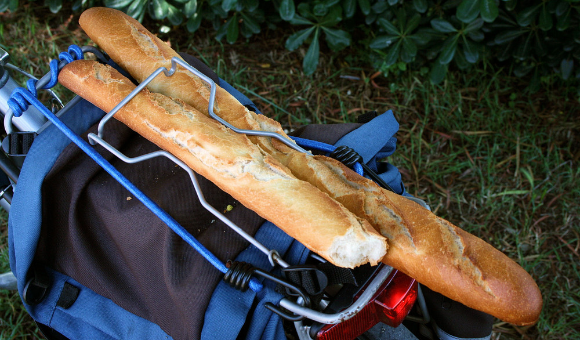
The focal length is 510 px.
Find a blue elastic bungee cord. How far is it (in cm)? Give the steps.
Location: (31, 98)
Edge pixels: (27, 85), (257, 292)
Size in the image = sqrt((257 - 27)^2 + (292 - 85)^2) = 309 px
True size: about 32.2 cm
Depth = focal length * true size / size in the image = 510 * 32.2 / 309 = 53.1 cm
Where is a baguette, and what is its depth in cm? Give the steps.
Location: (358, 192)
Edge pixels: (83, 15), (539, 314)
Size in the image = sqrt((539 - 83)^2 + (314 - 15)^2) = 545 px
True size: about 50.4 cm
Depth = focal length * true size / size in the image = 510 * 50.4 / 545 = 47.2 cm
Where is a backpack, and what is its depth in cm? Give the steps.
Location: (136, 247)
Edge pixels: (11, 256), (402, 192)
Size in the image = sqrt((402 - 11)^2 + (256 - 192)^2) = 396 px
True size: about 43.6 cm
Depth = focal length * true size / size in the image = 510 * 43.6 / 396 = 56.2 cm
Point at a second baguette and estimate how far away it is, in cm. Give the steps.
Location: (232, 167)
Edge pixels: (68, 65), (381, 257)
Size in the image = sqrt((381 - 68)^2 + (257 - 65)^2) = 367 px
True size: about 35.4 cm
Depth = focal length * true size / size in the image = 510 * 35.4 / 367 = 49.2 cm
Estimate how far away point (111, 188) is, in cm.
56.9
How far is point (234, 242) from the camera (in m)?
0.529
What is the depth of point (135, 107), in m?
0.535
